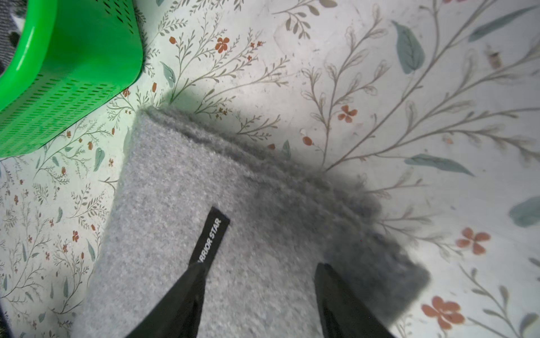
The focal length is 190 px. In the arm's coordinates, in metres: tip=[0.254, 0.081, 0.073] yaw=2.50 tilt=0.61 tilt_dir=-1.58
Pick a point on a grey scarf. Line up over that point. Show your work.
Grey scarf: pixel (175, 190)
Where the gripper would land: (279, 254)
Offset right in the image: about -0.084 m
Offset up in the image: about 0.034 m
Image right, in the arm's axes = (cos(yaw), sin(yaw)) = (cos(2.50), sin(2.50)) = (-0.801, 0.598)
Image up, in the arm's axes = (-sin(yaw), cos(yaw)) = (-0.598, -0.801)
Move = offset right * image right + offset up * image up = -0.084 * (-0.801, 0.598) + 0.034 * (-0.598, -0.801) = (0.047, -0.077) m
Target = tip + move = (0.254, 0.081) + (0.047, -0.077) = (0.301, 0.004) m
Distance to move = sqrt(0.047^2 + (-0.077)^2) = 0.090 m
Lined up before the move (within 0.02 m)? 0.090 >= 0.02, so no
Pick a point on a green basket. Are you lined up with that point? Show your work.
Green basket: pixel (73, 73)
Where the gripper would land: (279, 254)
Offset right in the image: about -0.180 m
Offset up in the image: about 0.126 m
Image right, in the arm's axes = (cos(yaw), sin(yaw)) = (cos(2.50), sin(2.50)) = (-0.801, 0.598)
Image up, in the arm's axes = (-sin(yaw), cos(yaw)) = (-0.598, -0.801)
Move = offset right * image right + offset up * image up = -0.180 * (-0.801, 0.598) + 0.126 * (-0.598, -0.801) = (0.069, -0.209) m
Target = tip + move = (0.254, 0.081) + (0.069, -0.209) = (0.323, -0.128) m
Distance to move = sqrt(0.069^2 + (-0.209)^2) = 0.220 m
Lined up (within 0.02 m)? 0.220 >= 0.02, so no
